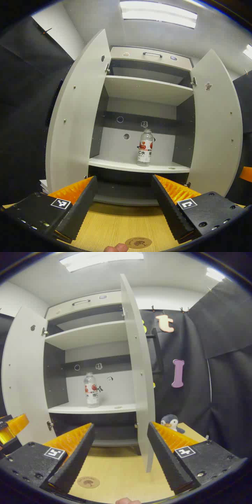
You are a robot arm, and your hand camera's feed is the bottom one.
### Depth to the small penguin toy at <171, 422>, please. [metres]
0.556

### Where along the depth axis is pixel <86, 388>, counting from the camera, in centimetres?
56.8

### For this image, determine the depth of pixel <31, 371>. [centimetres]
39.2

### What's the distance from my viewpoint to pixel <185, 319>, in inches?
37.1

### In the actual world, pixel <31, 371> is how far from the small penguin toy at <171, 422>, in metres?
0.799

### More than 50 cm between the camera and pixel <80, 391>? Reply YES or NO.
YES

